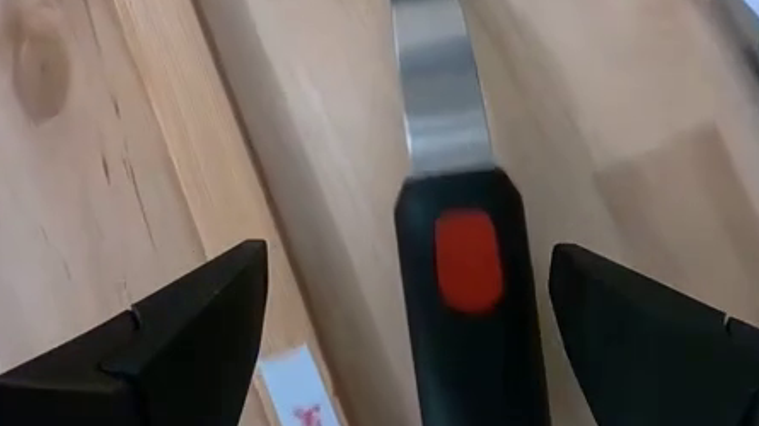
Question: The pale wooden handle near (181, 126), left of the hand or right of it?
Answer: Left

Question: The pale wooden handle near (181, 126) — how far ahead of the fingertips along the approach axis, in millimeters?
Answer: About 37 millimeters

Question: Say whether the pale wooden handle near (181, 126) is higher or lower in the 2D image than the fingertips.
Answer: Higher

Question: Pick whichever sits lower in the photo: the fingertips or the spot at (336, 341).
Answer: The spot at (336, 341)

